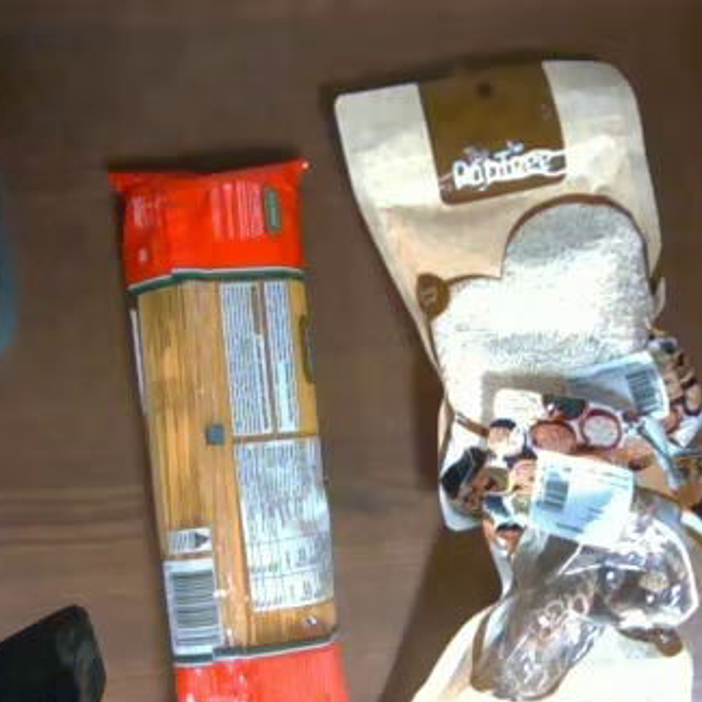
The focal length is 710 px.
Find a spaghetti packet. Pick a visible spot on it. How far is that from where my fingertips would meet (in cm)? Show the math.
Where the fingertips would meet: pixel (447, 646), depth ≈ 9.5 cm
Spaghetti packet: pixel (235, 456), depth ≈ 33.4 cm
Ahead = object depth - fingertip depth = 33.4 - 9.5 = 23.9 cm
Right of the fingertips ≈ -10.1 cm
Down from the fingertips ≈ -0.2 cm
Straight-line distance = √(ahead² + right² + down²) = √(23.9² + (-10.1)² + (-0.2)²) = 25.9 cm
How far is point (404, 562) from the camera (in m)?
0.376
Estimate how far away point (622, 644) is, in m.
0.357
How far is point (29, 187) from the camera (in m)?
0.364
